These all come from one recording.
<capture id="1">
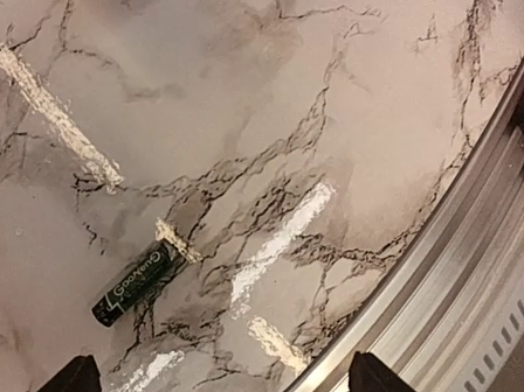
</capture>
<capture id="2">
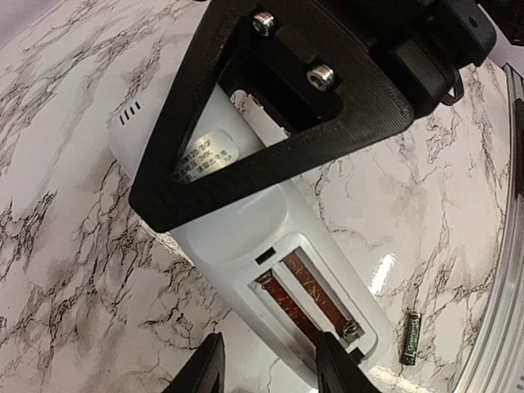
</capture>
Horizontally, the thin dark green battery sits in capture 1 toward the left.
